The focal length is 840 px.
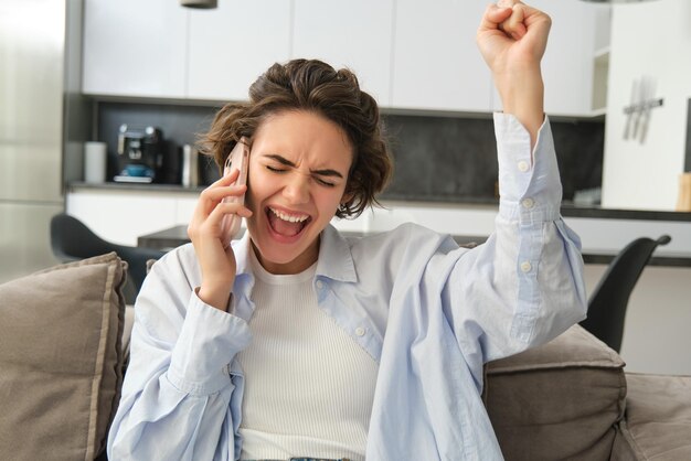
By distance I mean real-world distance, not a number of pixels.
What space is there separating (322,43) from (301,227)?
4.11 metres

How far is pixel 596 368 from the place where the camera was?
4.93 feet

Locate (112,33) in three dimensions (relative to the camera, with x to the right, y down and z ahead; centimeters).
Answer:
(-148, -125, 535)

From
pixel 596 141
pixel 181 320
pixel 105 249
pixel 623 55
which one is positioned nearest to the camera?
pixel 181 320

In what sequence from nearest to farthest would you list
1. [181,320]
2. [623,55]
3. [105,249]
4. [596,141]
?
[181,320], [105,249], [623,55], [596,141]

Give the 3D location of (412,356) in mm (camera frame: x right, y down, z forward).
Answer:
(106, 202, 1341)

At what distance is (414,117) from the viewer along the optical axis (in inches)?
231

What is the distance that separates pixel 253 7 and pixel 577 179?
2.53 m

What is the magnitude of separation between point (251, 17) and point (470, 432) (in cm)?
443

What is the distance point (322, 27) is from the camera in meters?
5.33

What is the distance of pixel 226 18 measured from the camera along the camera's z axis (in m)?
5.32

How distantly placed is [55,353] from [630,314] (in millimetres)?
2181

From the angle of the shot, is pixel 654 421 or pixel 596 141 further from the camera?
pixel 596 141

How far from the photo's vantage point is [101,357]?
1517 mm

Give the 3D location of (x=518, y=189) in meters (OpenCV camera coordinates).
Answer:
(0.23, -0.06, 1.14)

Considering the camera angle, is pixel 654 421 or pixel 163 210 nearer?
pixel 654 421

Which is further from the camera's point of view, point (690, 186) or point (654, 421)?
point (690, 186)

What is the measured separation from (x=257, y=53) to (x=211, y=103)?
52cm

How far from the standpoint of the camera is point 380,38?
534 cm

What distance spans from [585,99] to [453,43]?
923 mm

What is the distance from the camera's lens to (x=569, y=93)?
5355 millimetres

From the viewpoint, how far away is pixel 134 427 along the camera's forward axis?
4.16 ft

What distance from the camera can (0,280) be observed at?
17.4 feet
